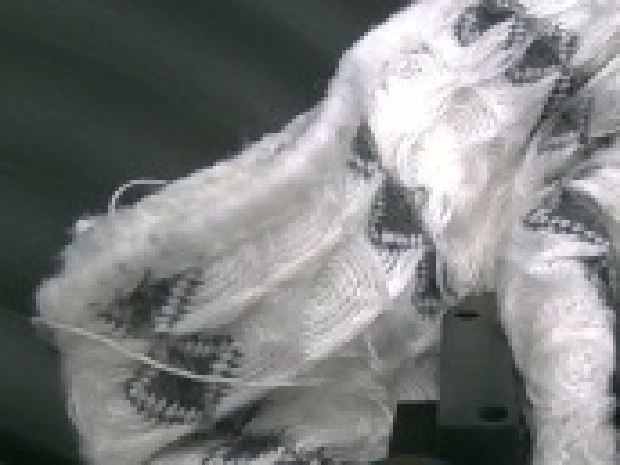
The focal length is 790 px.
The depth of the spot at pixel x=596, y=127 is 4.7 inches.
From the lens, the spot at pixel x=567, y=203 is about 4.2 inches away.
From the spot at pixel x=596, y=127 to the spot at pixel x=189, y=373 it is 2.8 inches.
Looking through the camera, the spot at pixel x=506, y=398 is about 3.2 inches away.
